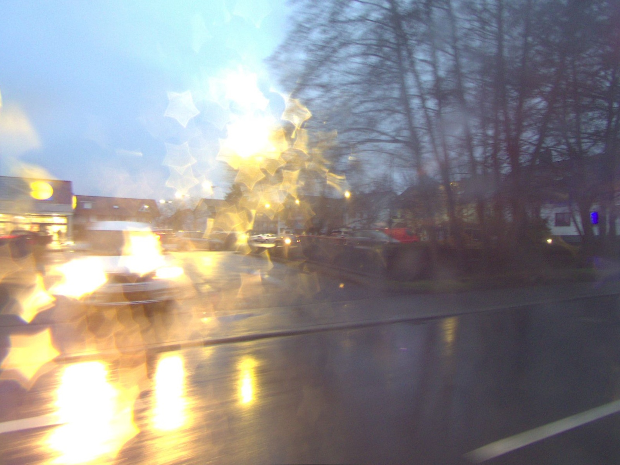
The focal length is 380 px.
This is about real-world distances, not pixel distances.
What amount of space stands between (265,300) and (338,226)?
11.9 m

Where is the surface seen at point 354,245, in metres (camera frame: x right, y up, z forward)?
(1.39, -0.38, 11.81)

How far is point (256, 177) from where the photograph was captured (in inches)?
658

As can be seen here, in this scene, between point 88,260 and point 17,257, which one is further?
point 17,257

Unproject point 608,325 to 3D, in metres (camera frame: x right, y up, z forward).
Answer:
(4.97, -1.49, 6.27)

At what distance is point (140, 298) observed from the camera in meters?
6.86

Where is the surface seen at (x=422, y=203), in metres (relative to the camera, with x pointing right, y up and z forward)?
(4.21, 1.03, 14.15)

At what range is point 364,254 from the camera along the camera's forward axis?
11364mm

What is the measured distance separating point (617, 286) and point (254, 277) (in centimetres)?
1059

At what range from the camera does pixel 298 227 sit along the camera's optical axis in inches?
640

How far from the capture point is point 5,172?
11713 millimetres

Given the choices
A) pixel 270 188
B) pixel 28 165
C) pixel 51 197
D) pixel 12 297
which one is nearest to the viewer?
pixel 12 297

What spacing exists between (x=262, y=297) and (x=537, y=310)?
5762 mm

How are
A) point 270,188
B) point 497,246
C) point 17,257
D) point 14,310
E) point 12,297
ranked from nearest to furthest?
point 14,310, point 12,297, point 17,257, point 497,246, point 270,188

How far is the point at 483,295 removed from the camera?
30.4 ft

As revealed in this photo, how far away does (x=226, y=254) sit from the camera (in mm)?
19004

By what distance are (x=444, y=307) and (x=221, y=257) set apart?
36.5 ft

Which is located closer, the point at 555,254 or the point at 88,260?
the point at 88,260

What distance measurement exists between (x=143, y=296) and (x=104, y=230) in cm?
236

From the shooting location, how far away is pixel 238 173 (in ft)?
54.7

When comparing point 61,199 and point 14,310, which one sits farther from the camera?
point 61,199

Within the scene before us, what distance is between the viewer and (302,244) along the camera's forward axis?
17.3 metres

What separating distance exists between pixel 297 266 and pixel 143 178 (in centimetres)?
792
